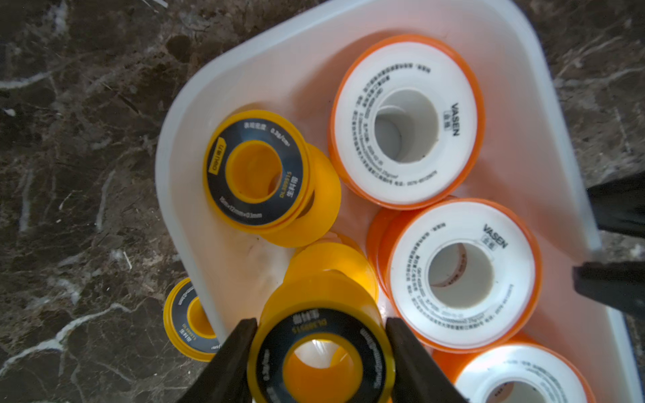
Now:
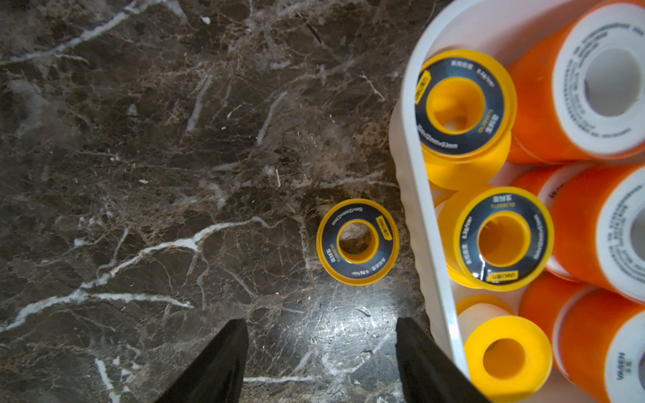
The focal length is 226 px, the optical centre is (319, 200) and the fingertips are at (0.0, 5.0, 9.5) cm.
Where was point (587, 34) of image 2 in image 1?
[366, 81]
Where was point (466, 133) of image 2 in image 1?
[268, 200]
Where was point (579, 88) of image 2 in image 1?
[372, 138]
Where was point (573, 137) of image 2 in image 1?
[371, 191]
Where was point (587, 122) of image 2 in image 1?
[387, 172]
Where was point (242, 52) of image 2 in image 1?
[58, 139]
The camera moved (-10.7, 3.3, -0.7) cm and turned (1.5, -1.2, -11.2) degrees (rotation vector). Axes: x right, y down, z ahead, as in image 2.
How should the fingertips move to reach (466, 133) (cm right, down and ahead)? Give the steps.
Match in image 1: (268, 200)
Lens distortion: small
With the camera's turn undone = (268, 200) rotated by (-1.5, 1.2, 11.2) degrees = (273, 196)
Parallax in x = 273 - 466 = -193 px
Pixels from centre = 273 - 319 = -46 px
Depth = (focal length * move right - pixels from centre * move ahead) / parallax = (226 * (-10.7) - (-46) * (-0.7)) / (-193) = (-2418.2 - 32.2) / (-193) = -2450.4 / (-193) = 12.7 cm
Right of the camera: about 8.3 cm
Down from the camera: about -3.6 cm
Offset = (right, down, depth) - fingertips = (8.3, -3.6, 12.7) - (0.0, 5.0, 9.5) = (8.3, -8.6, 3.2) cm
Is that point where the fingertips would close? no
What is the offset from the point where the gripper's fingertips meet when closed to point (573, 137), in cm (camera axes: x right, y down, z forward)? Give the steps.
Match in image 1: (371, 191)
Lens distortion: small
With the camera's turn undone = (371, 191) rotated by (-1.5, 1.2, 11.2) degrees = (376, 208)
Parallax in x = 376 - 573 = -197 px
Pixels from centre = 376 - 319 = 57 px
Depth = (focal length * move right - pixels from centre * move ahead) / parallax = (226 * (-10.7) - 57 * (-0.7)) / (-197) = (-2418.2 - (-39.9)) / (-197) = -2378.3 / (-197) = 12.1 cm
Right of the camera: about 13.6 cm
Down from the camera: about -3.2 cm
Offset = (right, down, depth) - fingertips = (13.6, -3.2, 12.1) - (0.0, 5.0, 9.5) = (13.6, -8.2, 2.6) cm
Is that point where the fingertips would close? no
